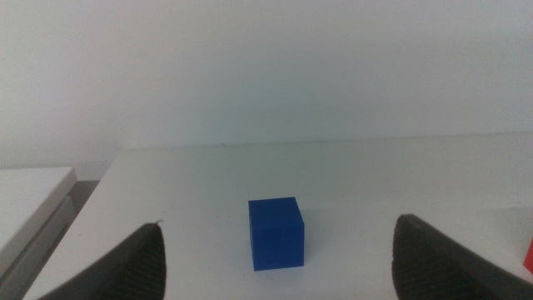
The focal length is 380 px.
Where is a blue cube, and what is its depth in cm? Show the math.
Position in the image: (276, 233)
Opposite edges: (274, 198), (280, 268)
Span in pixels = sqrt((280 - 274)^2 + (268 - 198)^2) = 70 px
Actual span: about 6.9 cm
Distance from the camera = focal length * actual span / span in pixels = 380 * 6.9 / 70 = 37.5 cm
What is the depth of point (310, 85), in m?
0.602
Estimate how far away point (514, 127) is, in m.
0.649
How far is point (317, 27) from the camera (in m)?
0.565
